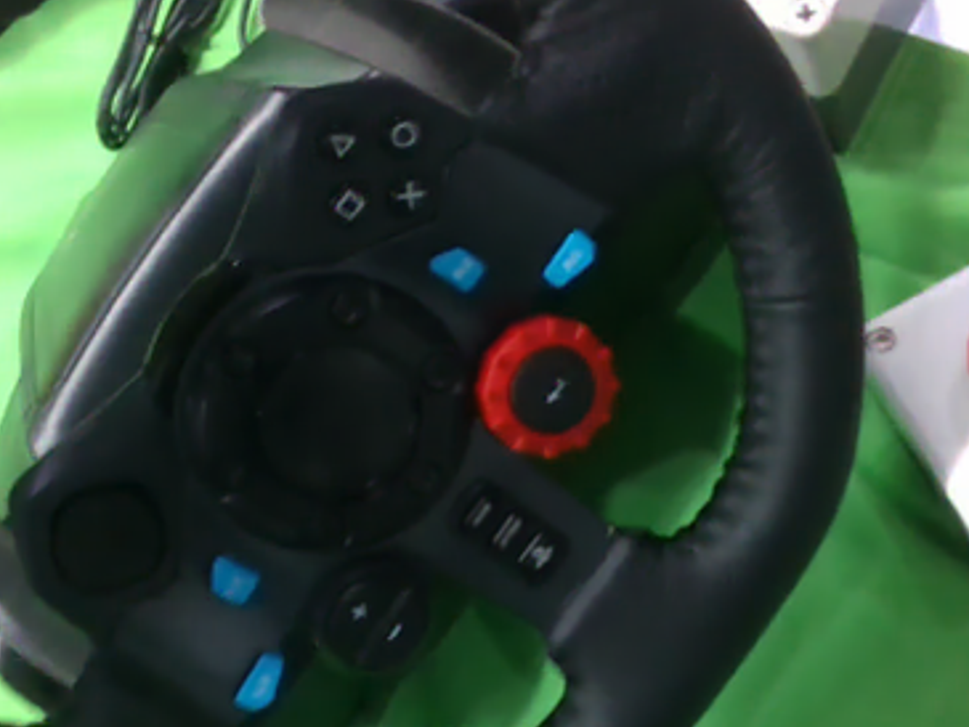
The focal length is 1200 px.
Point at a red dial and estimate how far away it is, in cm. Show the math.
Position in the image: (548, 386)
Opposite edges: (498, 437), (596, 339)
Size in pixels = √((596 - 498)² + (437 - 339)²) = 139 px
Physical size ≈ 3.5 cm
Distance from the camera = focal length × physical size / size in pixels = 1200 × 3.5 / 139 = 30.2 cm
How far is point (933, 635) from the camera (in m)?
0.381
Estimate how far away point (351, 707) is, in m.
0.420
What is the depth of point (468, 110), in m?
0.284
